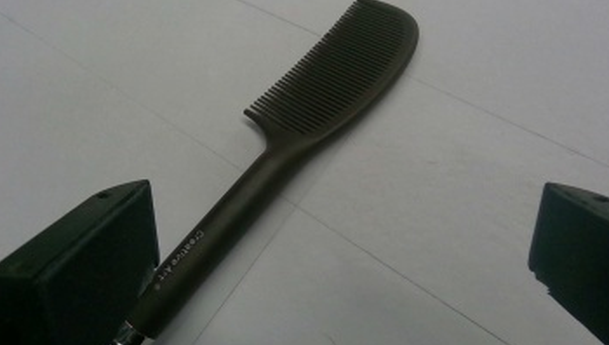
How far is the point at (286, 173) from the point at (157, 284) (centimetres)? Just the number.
7.3

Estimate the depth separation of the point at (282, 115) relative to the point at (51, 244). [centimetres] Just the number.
13.1

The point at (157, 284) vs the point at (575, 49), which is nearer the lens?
point at (157, 284)

